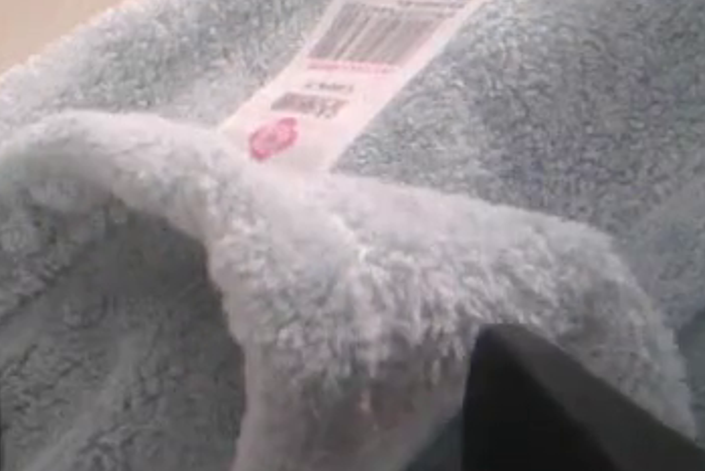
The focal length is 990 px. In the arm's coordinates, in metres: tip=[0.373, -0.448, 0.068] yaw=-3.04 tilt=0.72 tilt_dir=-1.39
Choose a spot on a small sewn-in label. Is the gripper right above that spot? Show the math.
Small sewn-in label: pixel (382, 29)
Spot straight below the gripper: (245, 446)
Offset right in the picture ≈ 0.025 m
Offset up in the picture ≈ 0.092 m
Picture right, in the arm's axes = (cos(yaw), sin(yaw)) = (cos(-3.04), sin(-3.04)) = (-0.995, -0.101)
Picture up, in the arm's axes = (-sin(yaw), cos(yaw)) = (0.101, -0.995)
Move = offset right × picture right + offset up × picture up = 0.025 × (-0.995, -0.101) + 0.092 × (0.101, -0.995) = (-0.016, -0.094) m
Goal = tip + move = (0.373, -0.448) + (-0.016, -0.094) = (0.357, -0.542) m
Length of the move = √((-0.016)² + (-0.094)²) = 0.095 m
Lined up (within 0.02 m)? 0.095 ≥ 0.02, so no
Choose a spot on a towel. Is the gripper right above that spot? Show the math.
Towel: pixel (629, 170)
Spot straight below the gripper: (245, 446)
Offset right in the picture ≈ 0.070 m
Offset up in the picture ≈ 0.058 m
Picture right, in the arm's axes = (cos(yaw), sin(yaw)) = (cos(-3.04), sin(-3.04)) = (-0.995, -0.101)
Picture up, in the arm's axes = (-sin(yaw), cos(yaw)) = (0.101, -0.995)
Move = offset right × picture right + offset up × picture up = 0.070 × (-0.995, -0.101) + 0.058 × (0.101, -0.995) = (-0.064, -0.065) m
Goal = tip + move = (0.373, -0.448) + (-0.064, -0.065) = (0.309, -0.513) m
Length of the move = √((-0.064)² + (-0.065)²) = 0.091 m
Lined up (within 0.02 m)? 0.091 ≥ 0.02, so no
